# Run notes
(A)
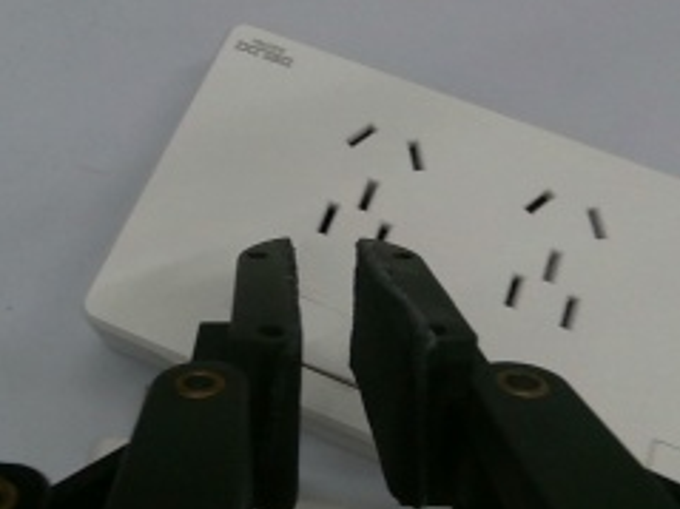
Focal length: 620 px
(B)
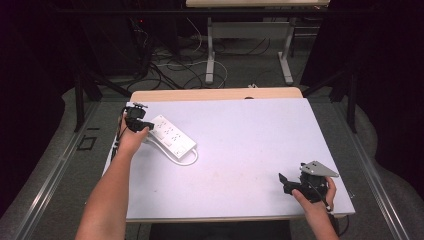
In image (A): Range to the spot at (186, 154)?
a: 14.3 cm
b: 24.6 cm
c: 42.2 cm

a

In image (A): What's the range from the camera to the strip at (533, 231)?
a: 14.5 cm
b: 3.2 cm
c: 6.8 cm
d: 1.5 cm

a

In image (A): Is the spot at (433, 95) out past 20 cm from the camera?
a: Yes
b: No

b

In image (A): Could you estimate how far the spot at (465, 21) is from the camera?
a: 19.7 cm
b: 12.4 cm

a

